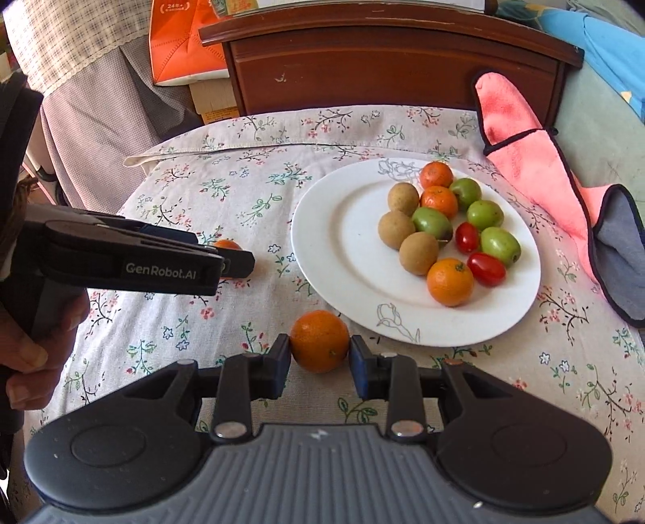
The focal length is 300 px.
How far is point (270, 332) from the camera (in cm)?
19.4
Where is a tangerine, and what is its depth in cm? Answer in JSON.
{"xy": [437, 197], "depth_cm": 22.3}
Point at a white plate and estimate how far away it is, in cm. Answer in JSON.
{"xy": [352, 270], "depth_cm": 21.1}
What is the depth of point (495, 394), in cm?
6.7
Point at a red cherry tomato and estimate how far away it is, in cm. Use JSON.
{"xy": [489, 271], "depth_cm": 18.5}
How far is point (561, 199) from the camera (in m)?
0.22
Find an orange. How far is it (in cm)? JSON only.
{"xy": [319, 335], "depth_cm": 13.2}
